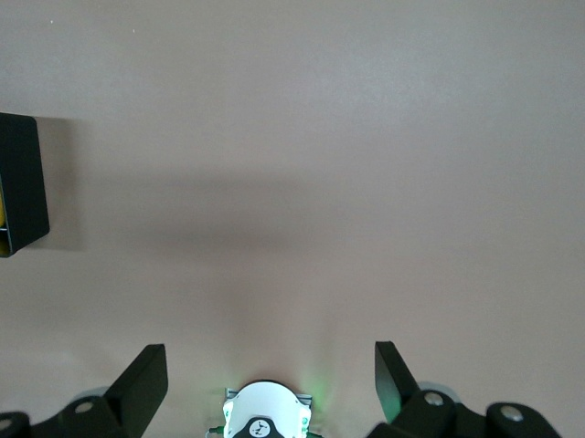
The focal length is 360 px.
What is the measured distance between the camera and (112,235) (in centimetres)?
68.0

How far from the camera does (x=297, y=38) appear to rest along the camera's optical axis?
568 millimetres

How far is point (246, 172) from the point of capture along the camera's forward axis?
0.63 meters

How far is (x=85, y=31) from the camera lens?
0.58m

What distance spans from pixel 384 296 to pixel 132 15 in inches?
25.92

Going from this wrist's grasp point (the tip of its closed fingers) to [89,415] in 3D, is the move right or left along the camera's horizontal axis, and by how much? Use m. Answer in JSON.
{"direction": "left", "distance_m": 0.047}

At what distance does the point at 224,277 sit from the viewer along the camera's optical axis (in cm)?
68.9

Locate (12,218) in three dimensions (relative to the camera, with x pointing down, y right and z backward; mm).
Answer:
(-3, -466, -577)

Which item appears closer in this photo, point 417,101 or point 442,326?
point 417,101

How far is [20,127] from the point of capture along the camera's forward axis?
58.7 cm

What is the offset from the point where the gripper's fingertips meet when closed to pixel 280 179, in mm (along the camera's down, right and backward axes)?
(-133, -15, -467)

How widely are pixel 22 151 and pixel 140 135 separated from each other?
7.56 inches

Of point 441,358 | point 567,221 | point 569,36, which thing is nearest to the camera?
point 569,36

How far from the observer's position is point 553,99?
1.865ft

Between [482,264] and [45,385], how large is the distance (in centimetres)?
96.0

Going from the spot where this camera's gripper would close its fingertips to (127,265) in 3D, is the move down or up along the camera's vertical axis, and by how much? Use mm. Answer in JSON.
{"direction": "down", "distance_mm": 30}

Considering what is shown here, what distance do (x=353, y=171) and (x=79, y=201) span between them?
0.52 m

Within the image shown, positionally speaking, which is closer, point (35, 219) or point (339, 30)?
point (339, 30)

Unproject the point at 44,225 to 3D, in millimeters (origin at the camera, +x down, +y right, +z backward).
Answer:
(10, -472, -660)

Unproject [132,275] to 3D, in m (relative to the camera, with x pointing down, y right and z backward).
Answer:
(0.109, -0.321, -0.699)

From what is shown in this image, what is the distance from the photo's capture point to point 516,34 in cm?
54.7

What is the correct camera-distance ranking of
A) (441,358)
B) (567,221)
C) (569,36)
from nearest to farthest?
(569,36) → (567,221) → (441,358)

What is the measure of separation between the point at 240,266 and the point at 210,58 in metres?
0.37

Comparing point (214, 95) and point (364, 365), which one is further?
point (364, 365)

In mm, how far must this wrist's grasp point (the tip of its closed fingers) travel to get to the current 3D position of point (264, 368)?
629

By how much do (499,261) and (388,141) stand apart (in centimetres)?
30.5

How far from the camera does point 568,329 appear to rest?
67.3cm
